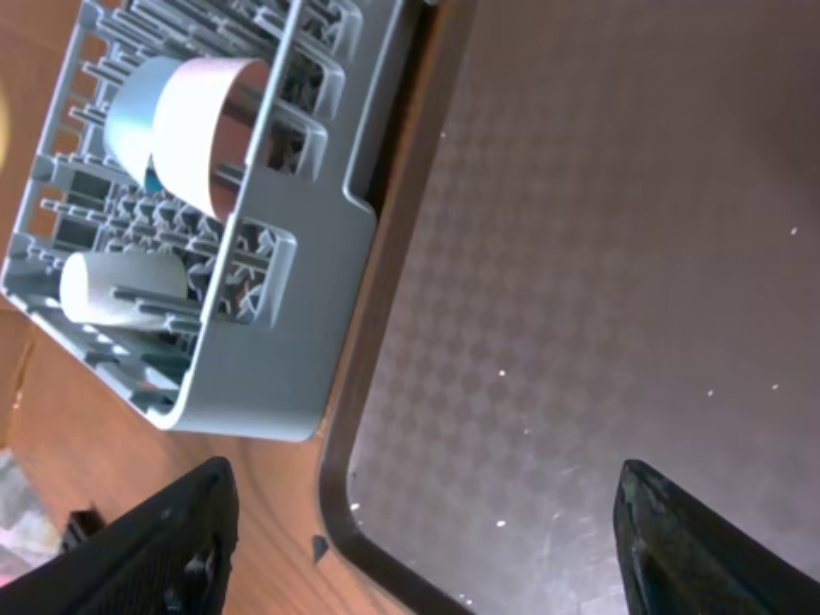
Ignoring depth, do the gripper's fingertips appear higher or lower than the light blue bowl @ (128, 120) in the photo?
The gripper's fingertips are lower in the photo.

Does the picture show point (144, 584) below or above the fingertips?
Point (144, 584) appears below the fingertips in the picture.

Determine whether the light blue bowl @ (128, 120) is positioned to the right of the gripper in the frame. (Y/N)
N

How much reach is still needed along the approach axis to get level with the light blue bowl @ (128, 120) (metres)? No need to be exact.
0.37 m more.

